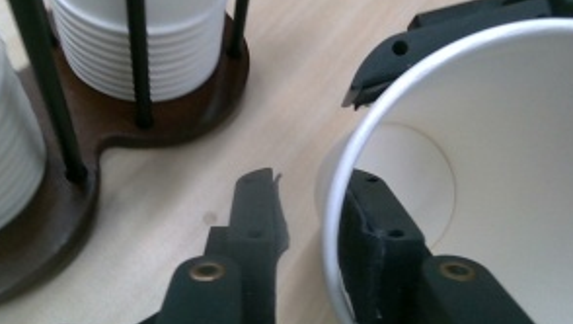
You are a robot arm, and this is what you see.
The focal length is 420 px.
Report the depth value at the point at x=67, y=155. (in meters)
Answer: 0.154 m.
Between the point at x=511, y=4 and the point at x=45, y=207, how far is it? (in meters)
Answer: 0.167 m.
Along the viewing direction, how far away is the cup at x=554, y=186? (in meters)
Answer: 0.115 m.
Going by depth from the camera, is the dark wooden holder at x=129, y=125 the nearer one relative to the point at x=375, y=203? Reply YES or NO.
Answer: NO.
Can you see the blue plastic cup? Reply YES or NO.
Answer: NO.
